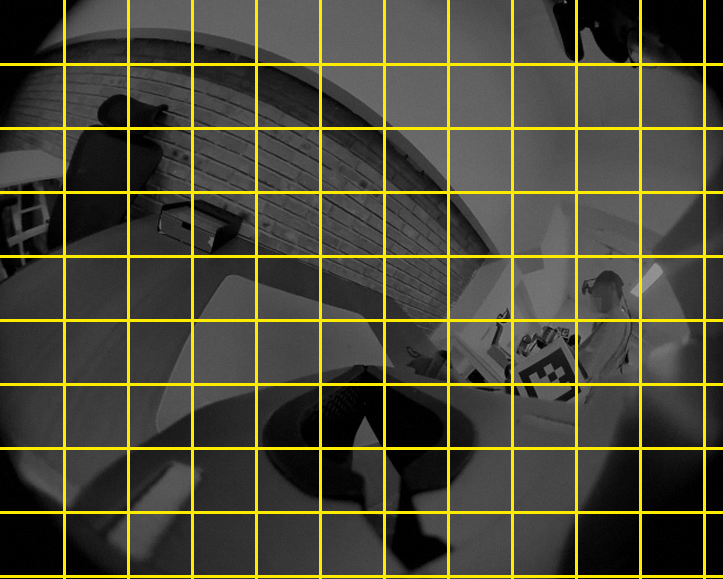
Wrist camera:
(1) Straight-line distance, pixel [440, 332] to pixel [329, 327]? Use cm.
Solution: About 121.9 centimetres
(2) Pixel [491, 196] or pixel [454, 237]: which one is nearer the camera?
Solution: Pixel [491, 196]
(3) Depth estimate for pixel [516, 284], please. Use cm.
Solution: About 125.2 centimetres
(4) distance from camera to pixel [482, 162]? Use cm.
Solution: About 66.6 centimetres
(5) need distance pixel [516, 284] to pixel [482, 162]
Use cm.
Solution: About 113.5 centimetres
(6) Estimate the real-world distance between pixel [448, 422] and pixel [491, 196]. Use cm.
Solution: About 117.0 centimetres
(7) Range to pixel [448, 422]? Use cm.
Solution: About 4.8 centimetres
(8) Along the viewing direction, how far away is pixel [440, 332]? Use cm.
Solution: About 138.1 centimetres
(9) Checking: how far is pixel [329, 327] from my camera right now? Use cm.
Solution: About 45.6 centimetres
